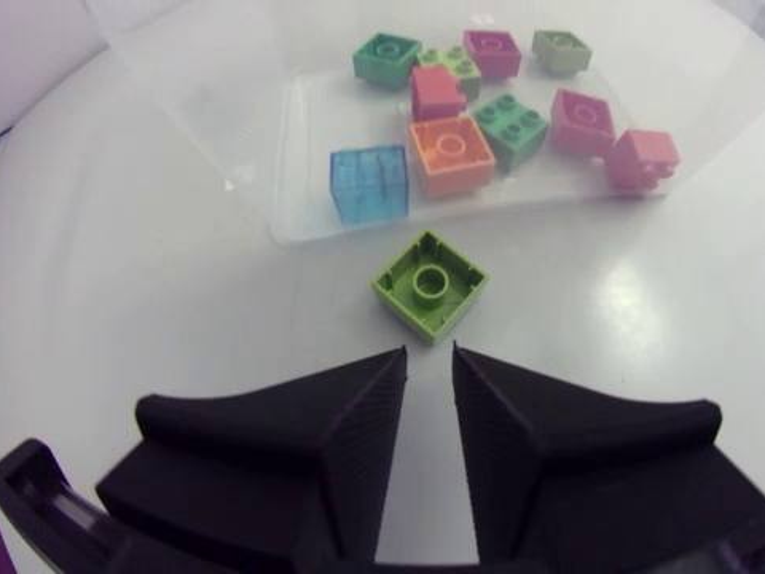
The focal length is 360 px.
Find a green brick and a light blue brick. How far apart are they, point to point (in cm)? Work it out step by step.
Green brick: pixel (431, 284), depth ≈ 14.0 cm
Light blue brick: pixel (367, 169), depth ≈ 14.3 cm
Offset in the image plane ≈ 5.3 cm
Depth offset = 14.3 − 14.0 = 0.3 cm
Straight-line distance = √(offset in the image plane² + depth offset²) = √(5.3² + 0.3²) = 5.3 cm
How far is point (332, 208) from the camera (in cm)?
17.0
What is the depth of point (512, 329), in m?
0.148
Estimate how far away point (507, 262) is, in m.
0.161
